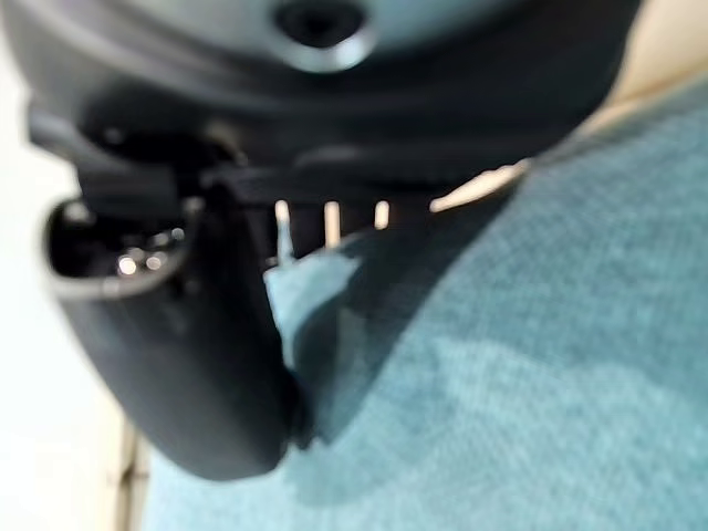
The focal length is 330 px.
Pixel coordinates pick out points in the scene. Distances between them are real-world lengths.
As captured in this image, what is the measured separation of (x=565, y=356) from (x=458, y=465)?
0.032 m

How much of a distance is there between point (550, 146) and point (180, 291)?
0.070 m

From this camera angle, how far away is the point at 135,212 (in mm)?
64

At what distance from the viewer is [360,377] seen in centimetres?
9.1

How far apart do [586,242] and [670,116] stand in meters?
0.032

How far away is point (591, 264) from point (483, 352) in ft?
0.092

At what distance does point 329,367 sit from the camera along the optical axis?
9.7 cm

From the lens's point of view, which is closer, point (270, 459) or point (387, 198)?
point (387, 198)

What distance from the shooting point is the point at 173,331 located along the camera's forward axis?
6.3cm

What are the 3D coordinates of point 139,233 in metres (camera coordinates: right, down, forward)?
(-0.042, -0.008, 0.066)

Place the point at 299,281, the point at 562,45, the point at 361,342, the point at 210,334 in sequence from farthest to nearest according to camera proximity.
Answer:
the point at 299,281
the point at 361,342
the point at 210,334
the point at 562,45

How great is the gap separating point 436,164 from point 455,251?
3.2 cm

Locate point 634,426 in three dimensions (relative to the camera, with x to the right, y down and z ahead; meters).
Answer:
(0.049, 0.026, 0.058)

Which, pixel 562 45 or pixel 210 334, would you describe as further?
pixel 210 334

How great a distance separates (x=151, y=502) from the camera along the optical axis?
0.131m

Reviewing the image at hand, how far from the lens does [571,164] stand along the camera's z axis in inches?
3.01

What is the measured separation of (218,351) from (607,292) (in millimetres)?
79

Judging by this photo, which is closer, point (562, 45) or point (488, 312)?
point (562, 45)

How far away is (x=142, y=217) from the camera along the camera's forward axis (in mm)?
65

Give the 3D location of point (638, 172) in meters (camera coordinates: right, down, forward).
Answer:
(0.059, -0.021, 0.068)

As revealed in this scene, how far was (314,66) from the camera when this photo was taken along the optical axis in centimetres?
4.3

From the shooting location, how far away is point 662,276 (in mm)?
61

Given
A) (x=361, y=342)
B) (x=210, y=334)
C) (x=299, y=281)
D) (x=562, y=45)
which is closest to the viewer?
(x=562, y=45)
